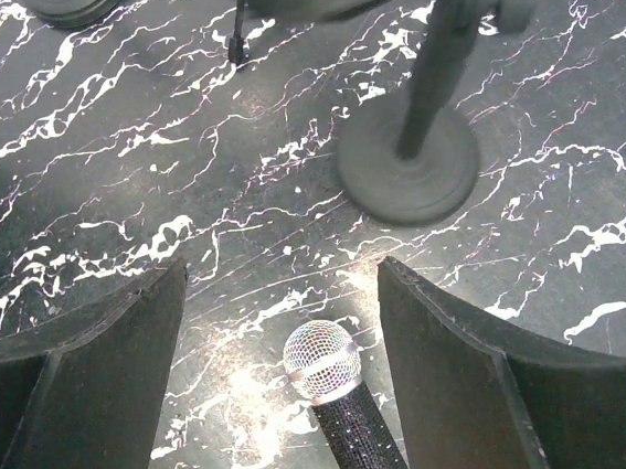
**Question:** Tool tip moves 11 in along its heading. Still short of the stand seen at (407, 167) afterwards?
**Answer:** No

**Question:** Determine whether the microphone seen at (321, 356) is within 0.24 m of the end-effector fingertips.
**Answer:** Yes

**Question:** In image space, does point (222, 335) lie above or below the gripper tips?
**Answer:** Below

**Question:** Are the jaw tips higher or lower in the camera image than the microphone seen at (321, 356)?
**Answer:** Higher

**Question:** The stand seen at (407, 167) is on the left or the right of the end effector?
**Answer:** Right

